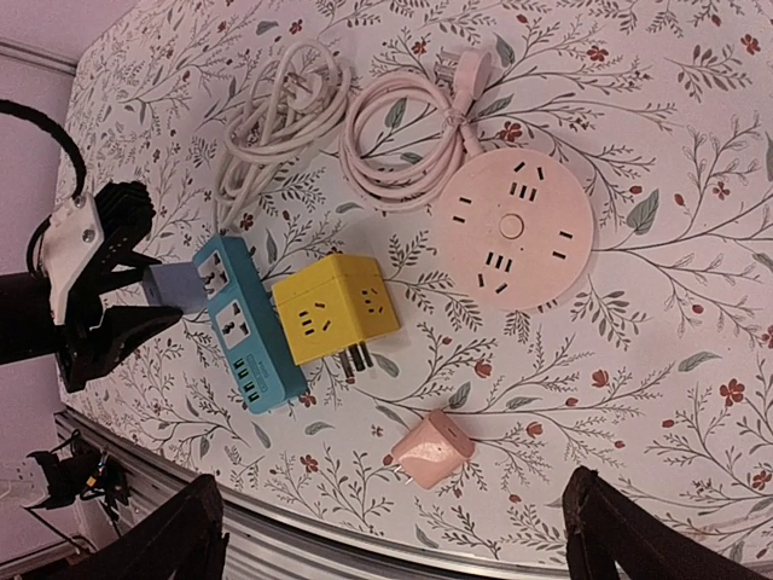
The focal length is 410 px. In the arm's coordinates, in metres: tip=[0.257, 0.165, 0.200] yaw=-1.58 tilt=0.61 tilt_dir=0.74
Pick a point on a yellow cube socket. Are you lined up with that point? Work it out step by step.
Yellow cube socket: at (333, 305)
Spot straight below the gripper: (515, 364)
Offset right in the image: about -0.102 m
Offset up in the image: about 0.043 m
Image right, in the arm's axes = (cos(yaw), sin(yaw)) = (cos(-1.58), sin(-1.58)) = (-0.009, -1.000)
Image up, in the arm's axes = (-sin(yaw), cos(yaw)) = (1.000, -0.009)
Move = offset right * image right + offset up * image up = -0.102 * (-0.009, -1.000) + 0.043 * (1.000, -0.009) = (0.044, 0.102) m
New position = tip + move = (0.257, 0.165) + (0.044, 0.102) = (0.301, 0.267) m
Distance to move = sqrt(0.044^2 + 0.102^2) = 0.111 m
Lined up (within 0.02 m)? 0.111 >= 0.02, so no
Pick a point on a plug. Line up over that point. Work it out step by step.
Plug: at (436, 447)
Spot straight below the gripper: (515, 364)
Offset right in the image: about -0.047 m
Offset up in the image: about -0.054 m
Image right, in the arm's axes = (cos(yaw), sin(yaw)) = (cos(-1.58), sin(-1.58)) = (-0.009, -1.000)
Image up, in the arm's axes = (-sin(yaw), cos(yaw)) = (1.000, -0.009)
Move = offset right * image right + offset up * image up = -0.047 * (-0.009, -1.000) + (-0.054) * (1.000, -0.009) = (-0.054, 0.047) m
New position = tip + move = (0.257, 0.165) + (-0.054, 0.047) = (0.203, 0.212) m
Distance to move = sqrt((-0.054)^2 + 0.047^2) = 0.072 m
Already lined up (within 0.02 m)? 0.072 >= 0.02, so no
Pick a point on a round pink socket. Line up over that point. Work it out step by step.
Round pink socket: at (513, 214)
Spot straight below the gripper: (515, 364)
Offset right in the image: about 0.006 m
Offset up in the image: about 0.095 m
Image right, in the arm's axes = (cos(yaw), sin(yaw)) = (cos(-1.58), sin(-1.58)) = (-0.009, -1.000)
Image up, in the arm's axes = (-sin(yaw), cos(yaw)) = (1.000, -0.009)
Move = offset right * image right + offset up * image up = 0.006 * (-0.009, -1.000) + 0.095 * (1.000, -0.009) = (0.095, -0.007) m
New position = tip + move = (0.257, 0.165) + (0.095, -0.007) = (0.352, 0.158) m
Distance to move = sqrt(0.095^2 + (-0.007)^2) = 0.095 m
Already lined up (within 0.02 m)? 0.095 >= 0.02, so no
